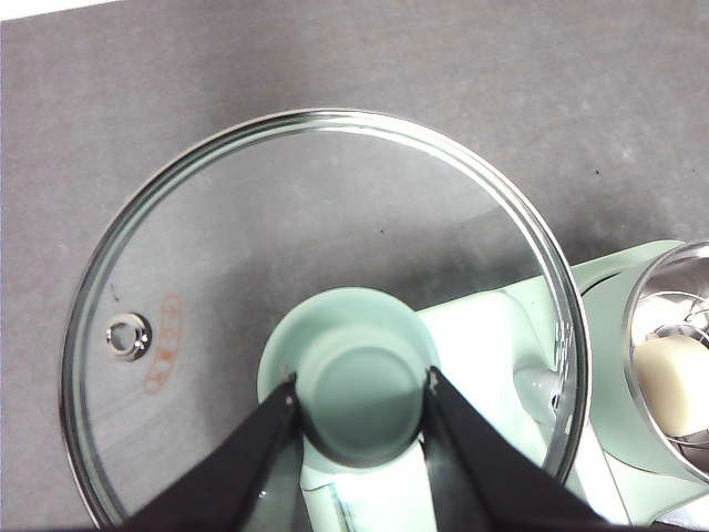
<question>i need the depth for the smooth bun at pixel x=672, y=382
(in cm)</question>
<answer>32.1 centimeters</answer>
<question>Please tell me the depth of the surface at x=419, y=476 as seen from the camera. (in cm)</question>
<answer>32.6 centimeters</answer>
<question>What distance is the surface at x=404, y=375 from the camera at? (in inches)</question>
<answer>4.1 inches</answer>
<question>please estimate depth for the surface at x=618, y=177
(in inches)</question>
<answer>19.5 inches</answer>
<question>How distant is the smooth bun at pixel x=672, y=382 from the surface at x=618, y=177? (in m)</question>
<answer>0.244 meters</answer>
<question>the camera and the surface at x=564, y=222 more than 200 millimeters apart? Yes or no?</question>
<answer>Yes</answer>
